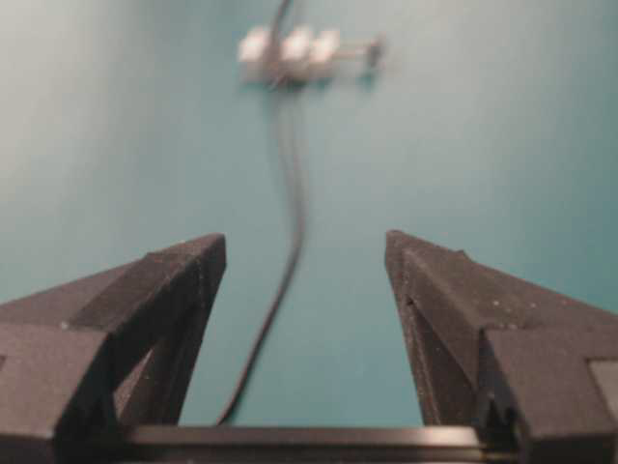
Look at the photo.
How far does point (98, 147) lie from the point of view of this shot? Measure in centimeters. 42.4 centimeters.
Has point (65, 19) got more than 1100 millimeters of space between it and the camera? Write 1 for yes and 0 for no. 0
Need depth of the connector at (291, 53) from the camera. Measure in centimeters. 45.2 centimeters.
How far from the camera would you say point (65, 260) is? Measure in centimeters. 36.2 centimeters.
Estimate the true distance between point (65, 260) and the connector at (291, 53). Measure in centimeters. 21.4 centimeters.
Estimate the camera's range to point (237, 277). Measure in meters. 0.357 meters.
